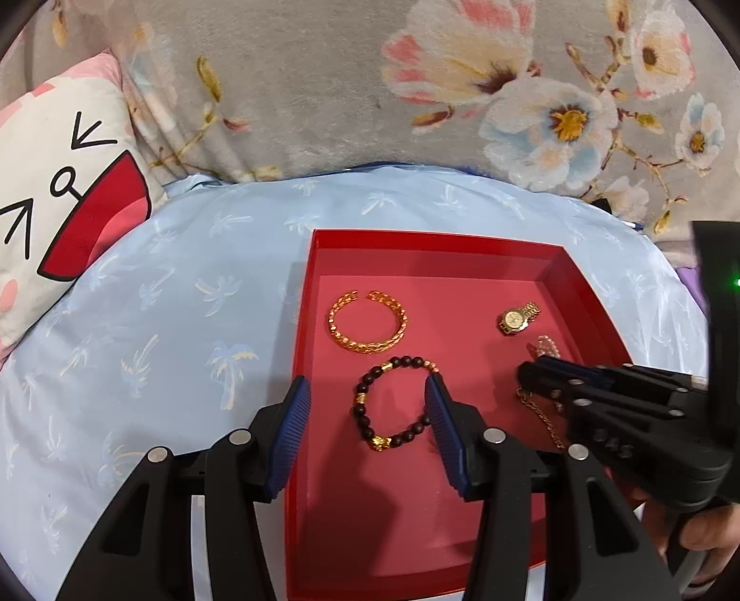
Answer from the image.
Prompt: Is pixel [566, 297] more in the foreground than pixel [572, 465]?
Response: No.

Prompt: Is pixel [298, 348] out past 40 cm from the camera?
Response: No.

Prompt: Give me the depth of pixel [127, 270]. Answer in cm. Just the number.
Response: 23.9

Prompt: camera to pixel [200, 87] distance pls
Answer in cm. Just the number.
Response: 25.7

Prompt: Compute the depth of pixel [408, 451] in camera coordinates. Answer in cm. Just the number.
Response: 16.1

